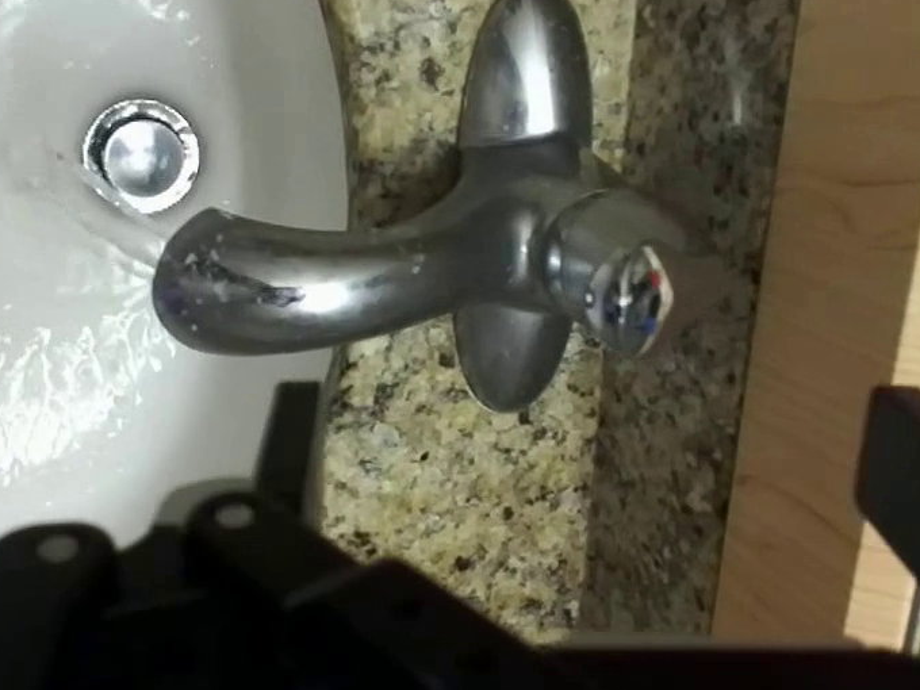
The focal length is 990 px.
which nearer the round silver drain @ column 140, row 142 or the small shiny silver metal tap @ column 543, row 253 = The small shiny silver metal tap.
the round silver drain @ column 140, row 142 grasp width = 5.3 centimetres.
the round silver drain @ column 140, row 142 → the small shiny silver metal tap @ column 543, row 253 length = 23.5 centimetres.
